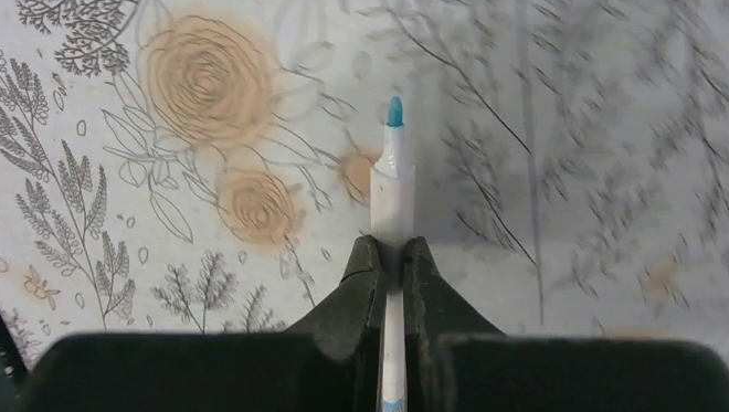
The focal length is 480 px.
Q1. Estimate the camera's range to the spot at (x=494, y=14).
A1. 12.5 centimetres.

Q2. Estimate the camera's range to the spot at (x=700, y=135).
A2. 12.9 centimetres.

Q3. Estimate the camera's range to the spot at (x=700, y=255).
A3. 14.4 centimetres.

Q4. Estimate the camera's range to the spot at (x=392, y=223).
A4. 13.2 centimetres.

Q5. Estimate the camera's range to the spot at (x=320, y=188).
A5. 15.4 centimetres.

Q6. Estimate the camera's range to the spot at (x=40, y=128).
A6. 16.0 centimetres.

